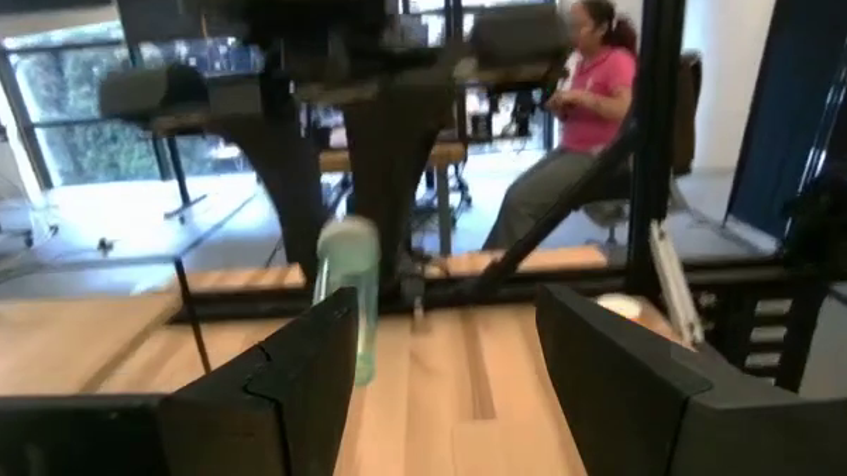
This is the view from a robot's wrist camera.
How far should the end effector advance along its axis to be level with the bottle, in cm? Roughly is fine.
7
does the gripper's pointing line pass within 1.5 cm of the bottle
no
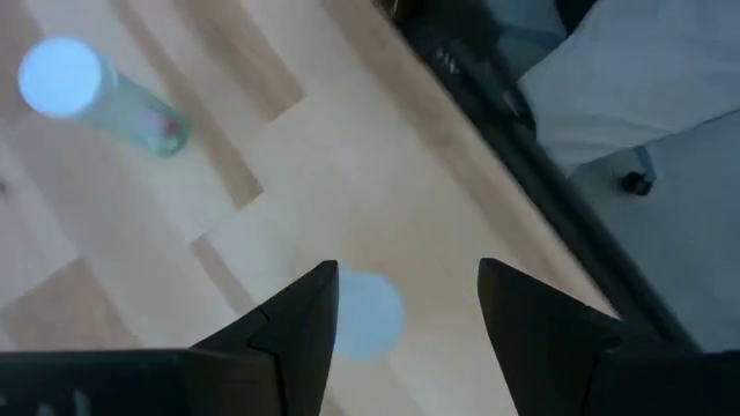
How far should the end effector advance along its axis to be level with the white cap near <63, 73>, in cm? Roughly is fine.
3
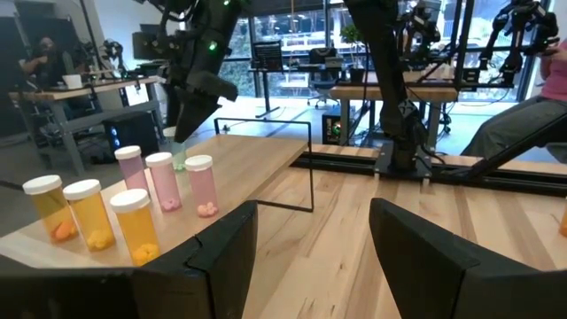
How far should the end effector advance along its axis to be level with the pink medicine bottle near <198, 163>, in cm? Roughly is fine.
17
